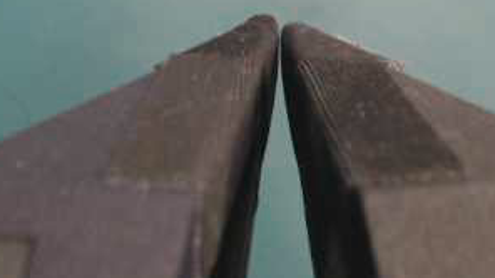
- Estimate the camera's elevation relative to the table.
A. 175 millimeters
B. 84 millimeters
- A. 175 millimeters
